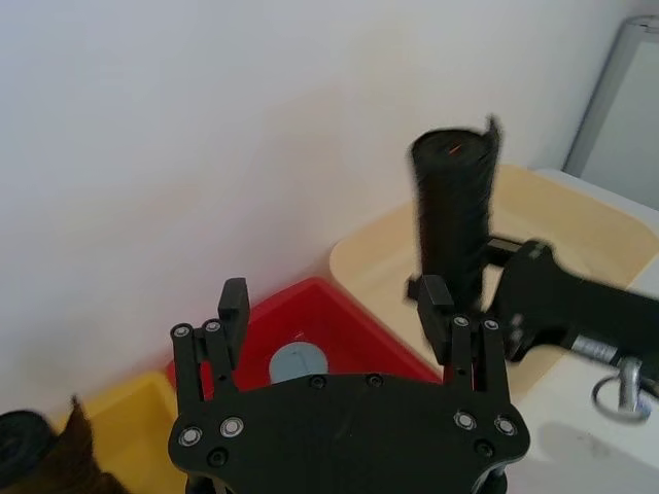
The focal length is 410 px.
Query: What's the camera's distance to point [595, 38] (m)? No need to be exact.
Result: 0.65 metres.
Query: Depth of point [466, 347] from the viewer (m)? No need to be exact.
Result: 0.14 metres.
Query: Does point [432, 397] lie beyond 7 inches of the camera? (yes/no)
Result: No.
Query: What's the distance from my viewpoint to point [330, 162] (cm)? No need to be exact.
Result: 41 centimetres.
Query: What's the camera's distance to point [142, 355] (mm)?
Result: 377 millimetres.
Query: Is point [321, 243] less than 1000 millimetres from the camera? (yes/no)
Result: Yes.
